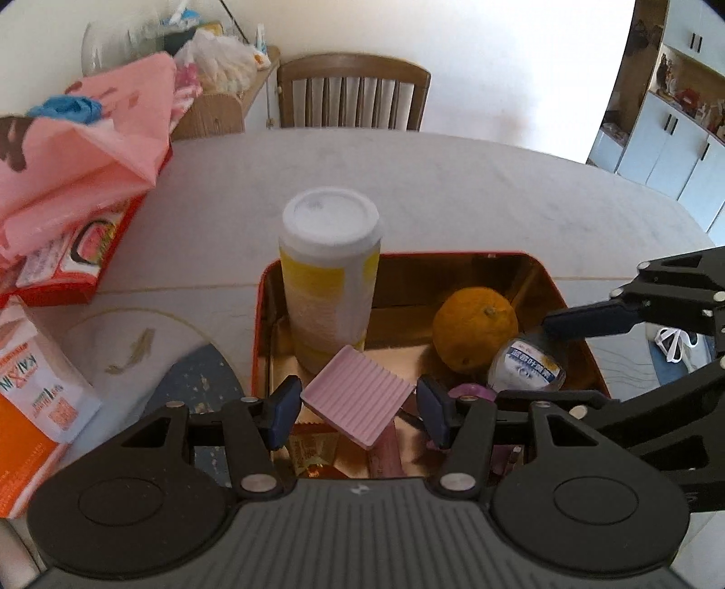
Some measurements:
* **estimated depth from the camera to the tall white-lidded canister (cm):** 14.1
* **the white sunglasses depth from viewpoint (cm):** Not in this picture.
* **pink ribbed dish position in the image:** (358, 403)
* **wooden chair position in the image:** (355, 68)
